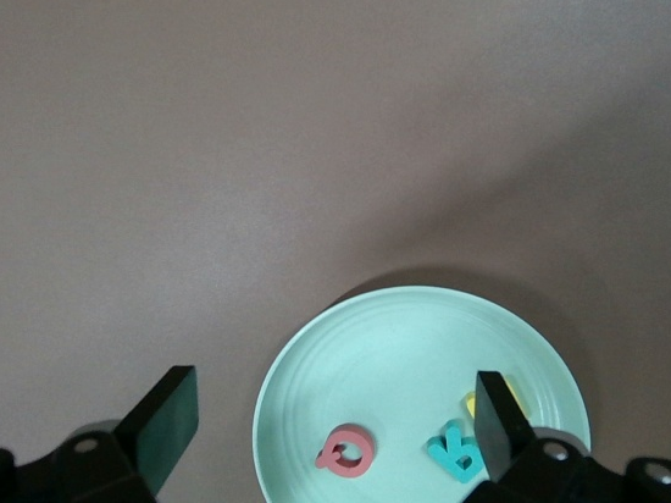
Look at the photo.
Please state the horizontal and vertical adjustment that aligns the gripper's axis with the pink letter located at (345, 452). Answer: 0.4 cm left / 10.4 cm down
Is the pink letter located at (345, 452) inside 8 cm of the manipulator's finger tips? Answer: no
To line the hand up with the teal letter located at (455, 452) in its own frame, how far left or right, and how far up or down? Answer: 6.5 cm right / 9.5 cm down
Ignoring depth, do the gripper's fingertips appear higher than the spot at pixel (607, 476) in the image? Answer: yes
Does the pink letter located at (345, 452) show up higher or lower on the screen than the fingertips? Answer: lower
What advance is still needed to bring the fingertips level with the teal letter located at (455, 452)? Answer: 11.9 cm
